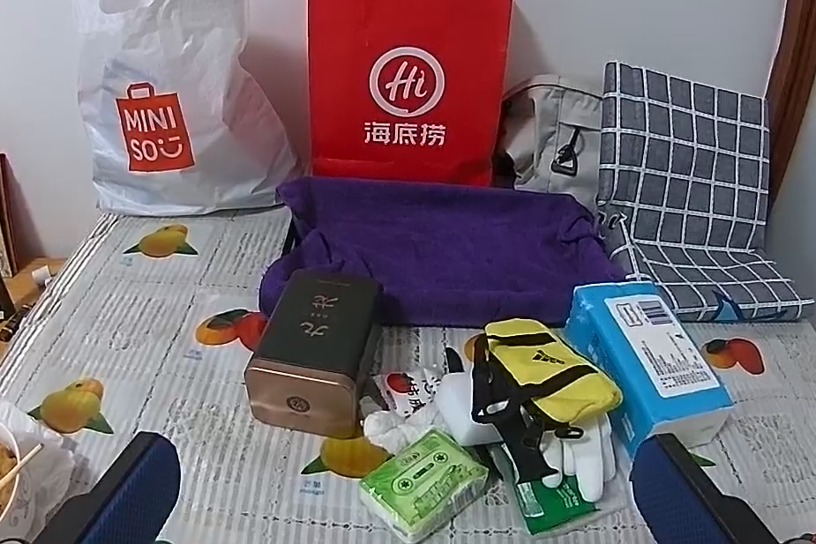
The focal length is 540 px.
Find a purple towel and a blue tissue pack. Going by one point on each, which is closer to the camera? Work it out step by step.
Purple towel: pixel (452, 257), depth ~ 58.9 cm
Blue tissue pack: pixel (625, 329), depth ~ 42.8 cm
Depths: 42.8 < 58.9
Closer: blue tissue pack
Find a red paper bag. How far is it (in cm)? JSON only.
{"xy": [404, 54], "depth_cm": 57.0}
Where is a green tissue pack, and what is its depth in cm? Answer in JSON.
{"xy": [433, 480], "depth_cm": 33.9}
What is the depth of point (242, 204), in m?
0.615
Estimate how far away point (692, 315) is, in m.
0.519
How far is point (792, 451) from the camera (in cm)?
39.4
